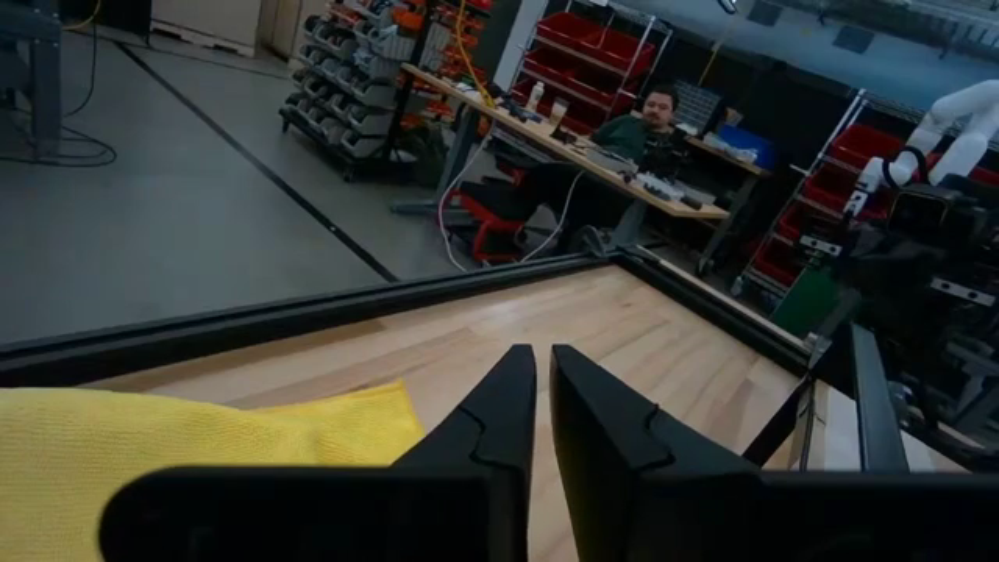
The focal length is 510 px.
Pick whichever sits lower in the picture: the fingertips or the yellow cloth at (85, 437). The yellow cloth at (85, 437).
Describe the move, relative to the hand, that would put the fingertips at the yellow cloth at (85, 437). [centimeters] Left 18 centimeters, down 7 centimeters, forward 8 centimeters.
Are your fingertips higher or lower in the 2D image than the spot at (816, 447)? Higher.
